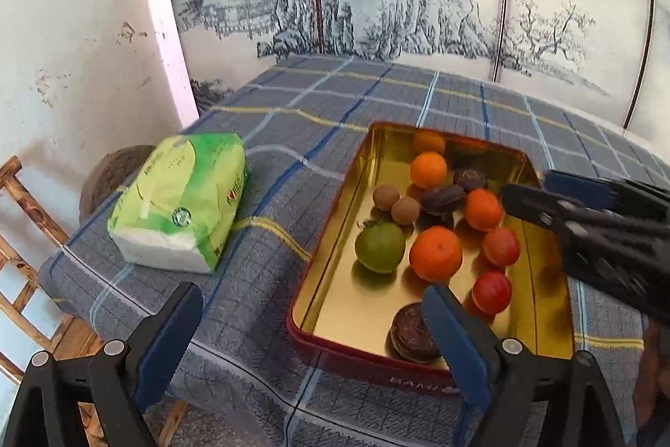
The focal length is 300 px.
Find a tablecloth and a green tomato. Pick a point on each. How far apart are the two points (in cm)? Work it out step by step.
Tablecloth: at (266, 146), depth ≈ 34.3 cm
Green tomato: at (380, 247), depth ≈ 20.5 cm
Gap in the image plane ≈ 14.1 cm
Depth gap = 34.3 - 20.5 = 13.8 cm
Straight-line distance = √(gap in the image plane² + depth gap²) = √(14.1² + 13.8²) = 19.7 cm
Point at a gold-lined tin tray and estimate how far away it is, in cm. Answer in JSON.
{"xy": [339, 276], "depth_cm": 22.1}
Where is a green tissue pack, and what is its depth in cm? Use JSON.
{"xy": [180, 201], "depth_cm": 22.1}
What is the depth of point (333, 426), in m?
0.141
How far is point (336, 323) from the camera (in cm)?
19.4
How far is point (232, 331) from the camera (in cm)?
16.3
